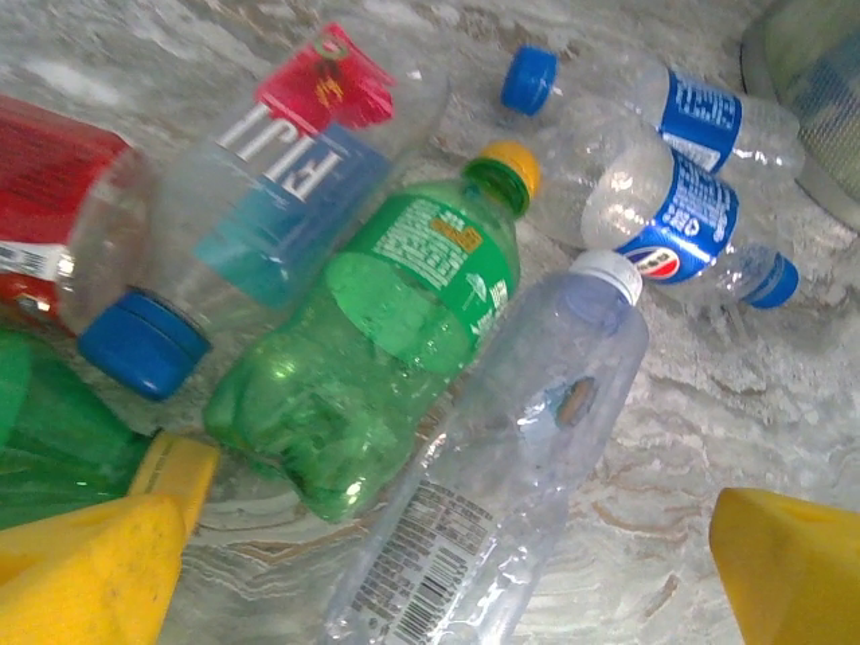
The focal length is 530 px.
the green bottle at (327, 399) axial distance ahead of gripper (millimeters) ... 53
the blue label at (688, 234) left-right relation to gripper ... right
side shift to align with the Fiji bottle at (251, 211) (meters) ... left 0.058
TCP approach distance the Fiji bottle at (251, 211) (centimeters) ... 8.7
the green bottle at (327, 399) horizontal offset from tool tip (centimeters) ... left 3.2
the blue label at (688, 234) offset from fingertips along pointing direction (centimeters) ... 15.6
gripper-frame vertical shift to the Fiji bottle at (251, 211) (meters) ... up 0.034
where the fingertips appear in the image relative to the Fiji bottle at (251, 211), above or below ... below
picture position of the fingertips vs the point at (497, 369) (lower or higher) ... lower
